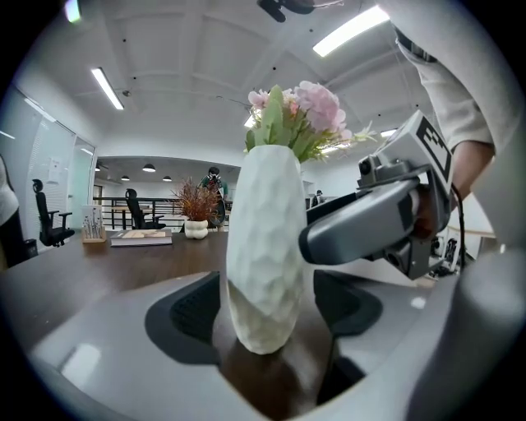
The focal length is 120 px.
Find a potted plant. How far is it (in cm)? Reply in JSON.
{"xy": [196, 202], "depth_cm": 48.3}
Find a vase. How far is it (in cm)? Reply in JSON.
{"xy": [265, 263], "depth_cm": 7.7}
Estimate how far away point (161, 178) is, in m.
4.171
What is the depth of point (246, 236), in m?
0.083
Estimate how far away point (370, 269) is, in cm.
24.3
